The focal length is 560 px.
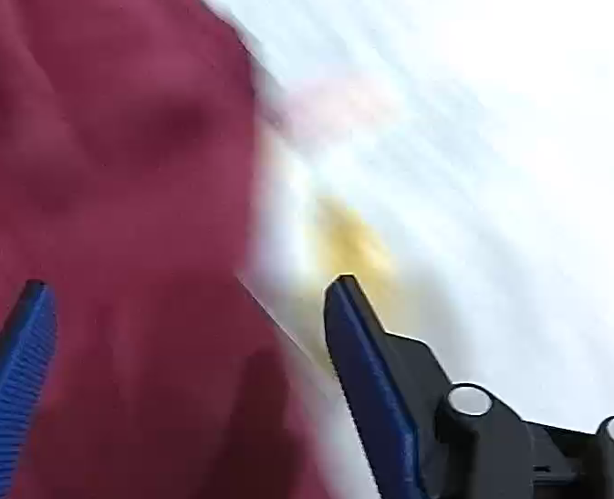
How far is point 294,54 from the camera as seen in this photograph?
0.19 m

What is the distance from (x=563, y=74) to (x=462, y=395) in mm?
140

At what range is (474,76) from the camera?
0.18 m

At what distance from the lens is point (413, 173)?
172 millimetres

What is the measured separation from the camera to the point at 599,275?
6.25 inches

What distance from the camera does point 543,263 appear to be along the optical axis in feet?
0.53

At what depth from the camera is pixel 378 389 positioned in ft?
0.30

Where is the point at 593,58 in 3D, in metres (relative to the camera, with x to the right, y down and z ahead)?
(0.106, -0.062, 0.177)

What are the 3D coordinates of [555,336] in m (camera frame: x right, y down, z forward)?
(0.074, 0.028, 0.156)

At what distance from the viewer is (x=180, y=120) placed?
0.582 ft

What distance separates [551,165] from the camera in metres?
0.17

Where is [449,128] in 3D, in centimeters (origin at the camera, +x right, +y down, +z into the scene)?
(4.6, -3.7, 17.4)

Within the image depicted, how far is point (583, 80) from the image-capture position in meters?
0.18
